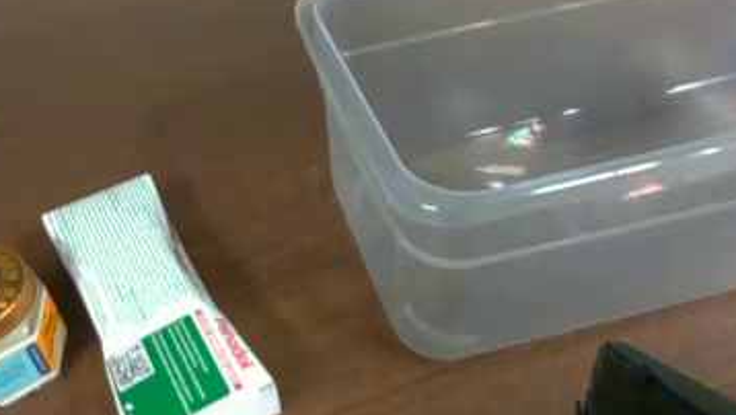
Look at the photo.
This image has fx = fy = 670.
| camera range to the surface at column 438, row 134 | 34.2 cm. |
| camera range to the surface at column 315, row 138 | 35.0 cm. |
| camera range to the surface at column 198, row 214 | 31.2 cm. |
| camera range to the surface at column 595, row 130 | 35.8 cm. |
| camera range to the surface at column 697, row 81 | 37.6 cm. |
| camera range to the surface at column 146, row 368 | 22.3 cm. |
